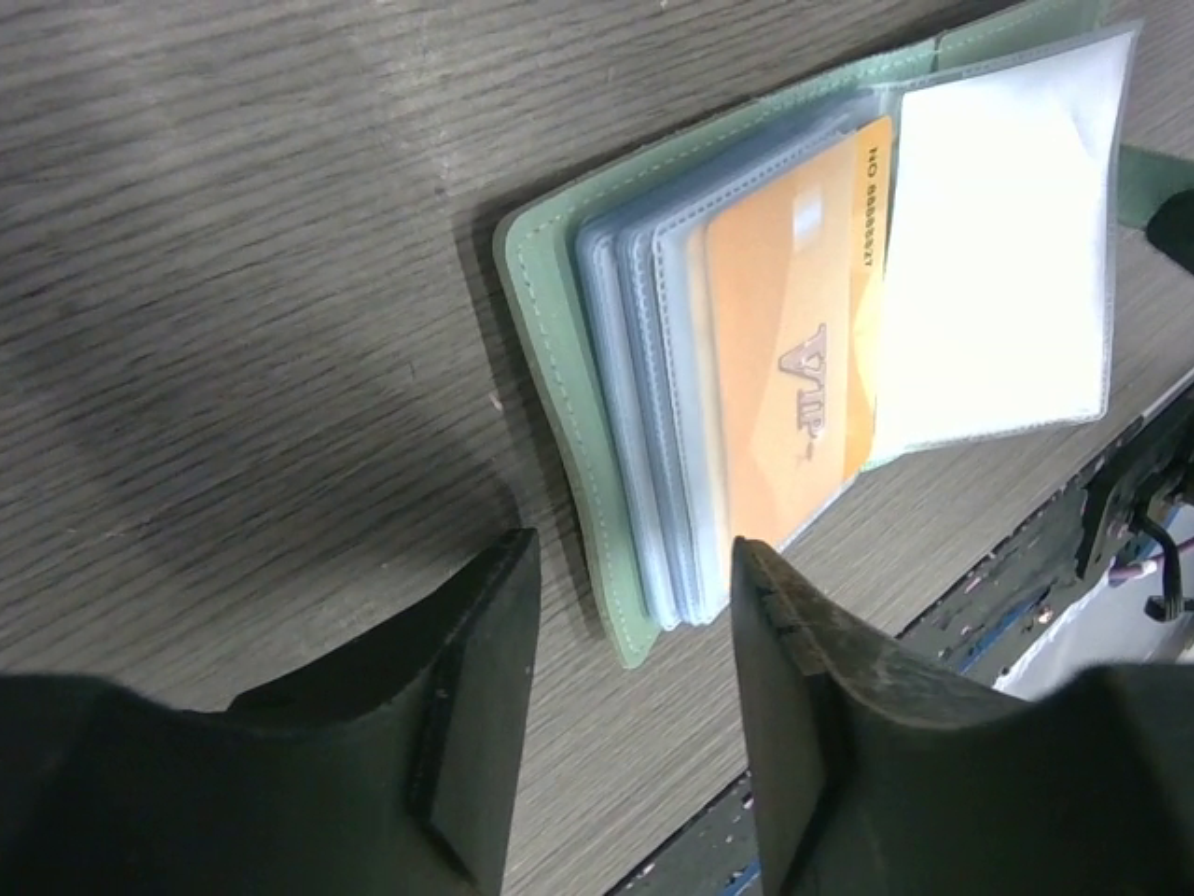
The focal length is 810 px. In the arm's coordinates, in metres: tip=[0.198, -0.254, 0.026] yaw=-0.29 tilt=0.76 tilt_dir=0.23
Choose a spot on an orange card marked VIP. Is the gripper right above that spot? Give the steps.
Orange card marked VIP: pixel (778, 374)
Where the gripper would land: (605, 532)
Offset right in the picture ≈ 0.036 m
Offset up in the picture ≈ 0.025 m
Picture right, in the arm's axes = (cos(yaw), sin(yaw)) = (cos(-0.29), sin(-0.29)) = (0.958, -0.286)
Picture up, in the arm's axes = (-sin(yaw), cos(yaw)) = (0.286, 0.958)
Move = offset right * picture right + offset up * picture up = 0.036 * (0.958, -0.286) + 0.025 * (0.286, 0.958) = (0.042, 0.014) m
Goal = tip + move = (0.198, -0.254) + (0.042, 0.014) = (0.240, -0.240) m
Distance to move = sqrt(0.042^2 + 0.014^2) = 0.044 m
Lined up (within 0.02 m)? 0.044 >= 0.02, so no
